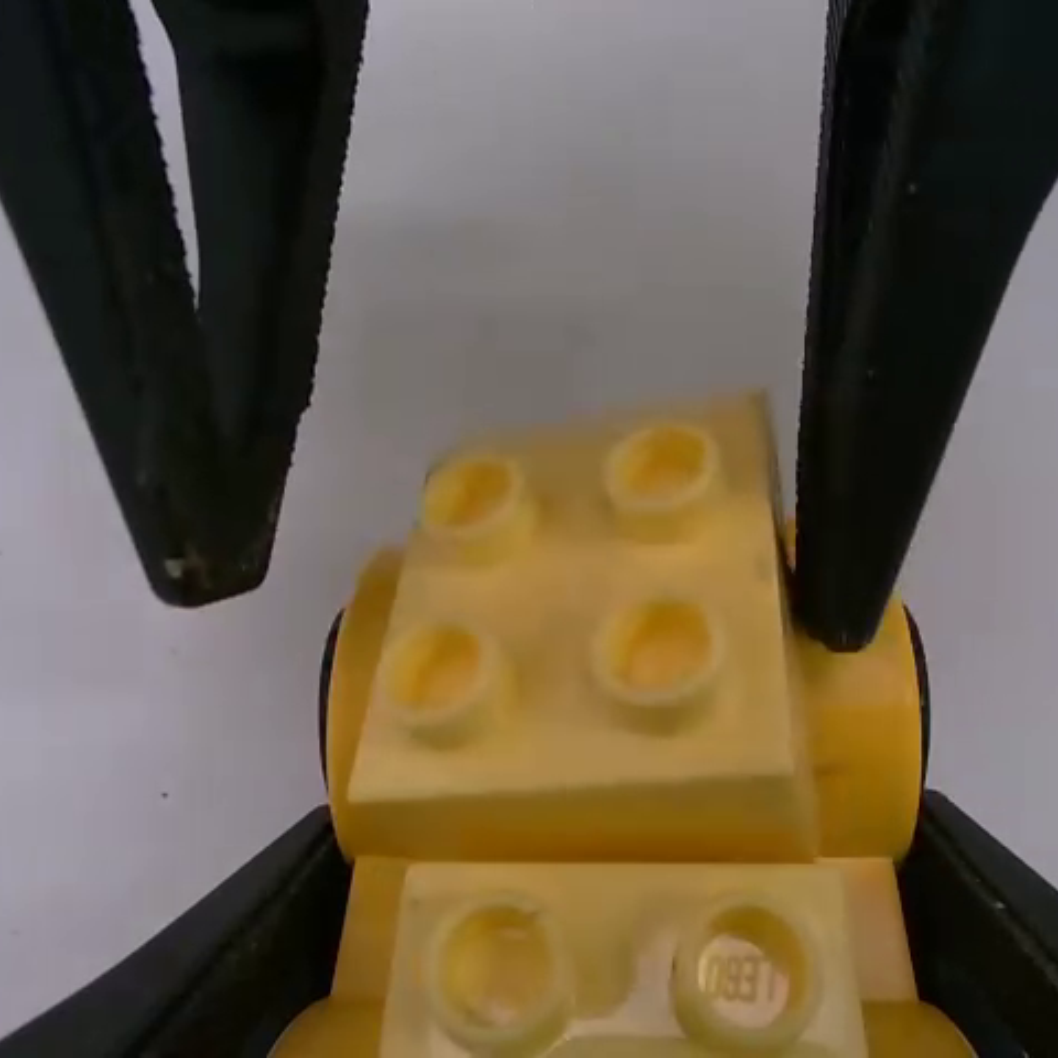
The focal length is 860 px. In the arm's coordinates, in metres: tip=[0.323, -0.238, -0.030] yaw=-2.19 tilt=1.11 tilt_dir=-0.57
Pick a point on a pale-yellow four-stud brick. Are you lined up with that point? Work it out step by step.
Pale-yellow four-stud brick: pixel (591, 739)
Spot straight below the gripper: (624, 849)
Gap right in the picture: about 0.002 m
Gap up in the picture: about -0.004 m
Picture right, in the arm's axes = (cos(yaw), sin(yaw)) = (cos(-2.19), sin(-2.19)) = (-0.580, -0.814)
Picture up, in the arm's axes = (-sin(yaw), cos(yaw)) = (0.814, -0.580)
Move = gap right * picture right + gap up * picture up = 0.002 * (-0.580, -0.814) + (-0.004) * (0.814, -0.580) = (-0.004, 0.001) m
New position = tip + move = (0.323, -0.238) + (-0.004, 0.001) = (0.319, -0.237) m
Distance to move = sqrt((-0.004)^2 + 0.001^2) = 0.004 m
Lined up (within 0.02 m)? 0.004 < 0.02, so yes
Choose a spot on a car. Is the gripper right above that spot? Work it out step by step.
Car: pixel (422, 951)
Spot straight below the gripper: (624, 849)
Gap right in the picture: about -0.011 m
Gap up in the picture: about -0.017 m
Picture right, in the arm's axes = (cos(yaw), sin(yaw)) = (cos(-2.19), sin(-2.19)) = (-0.580, -0.814)
Picture up, in the arm's axes = (-sin(yaw), cos(yaw)) = (0.814, -0.580)
Move = gap right * picture right + gap up * picture up = -0.011 * (-0.580, -0.814) + (-0.017) * (0.814, -0.580) = (-0.007, 0.019) m
New position = tip + move = (0.323, -0.238) + (-0.007, 0.019) = (0.316, -0.219) m
Distance to move = sqrt((-0.007)^2 + 0.019^2) = 0.02025 m
Lined up (within 0.02 m)? 0.02025 >= 0.02, so no
